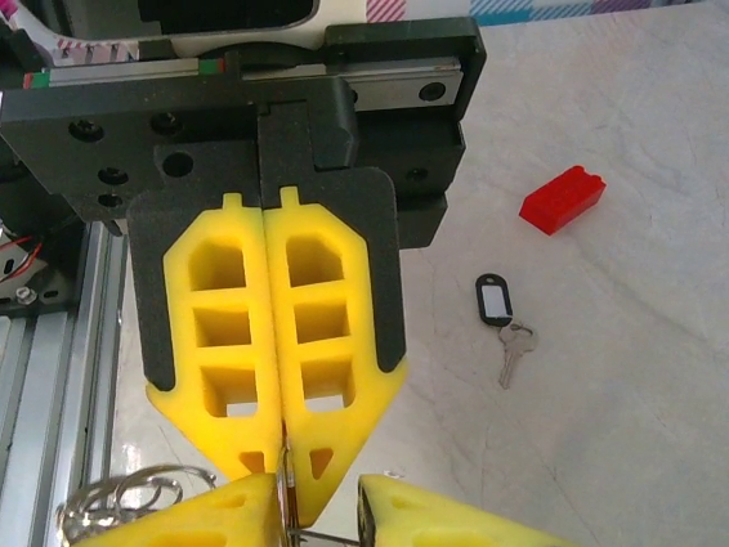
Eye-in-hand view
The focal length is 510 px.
Query: If you covered the half of the photo that doesn't show the keys near [510, 352], which half would stay visible, left or right?
Result: right
Query: Counting pixel rows from the top of the image, which of the keys near [510, 352] or the small red block near [562, 203] has the lower row index?
Result: the small red block
Query: If the camera pans steadily, which direction, right or left, makes the small red block near [562, 203] drop out of view soonest?
Result: left
